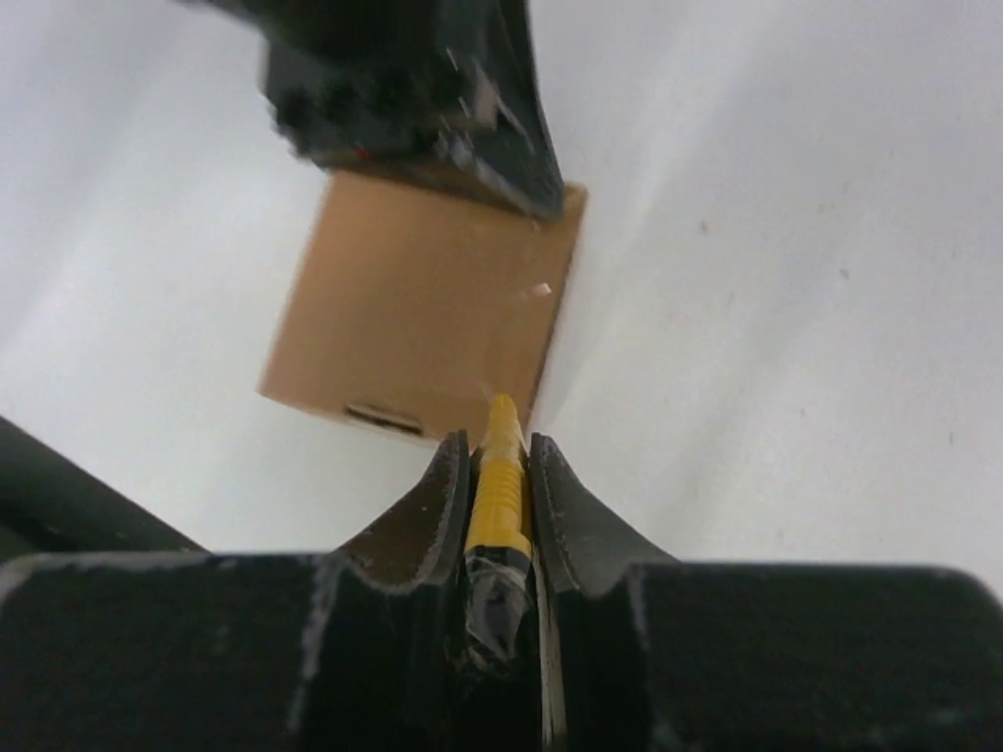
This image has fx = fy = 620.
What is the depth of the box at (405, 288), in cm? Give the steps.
Actual span: about 10.1 cm
Endpoints: (302, 262), (552, 327)
Span in pixels = sqrt((552 - 302)^2 + (327 - 262)^2) = 258 px
Distance from the camera = focal length * actual span / span in pixels = 620 * 10.1 / 258 = 24.3 cm
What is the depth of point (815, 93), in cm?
29.8
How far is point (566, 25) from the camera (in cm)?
31.4
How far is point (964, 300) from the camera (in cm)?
27.7
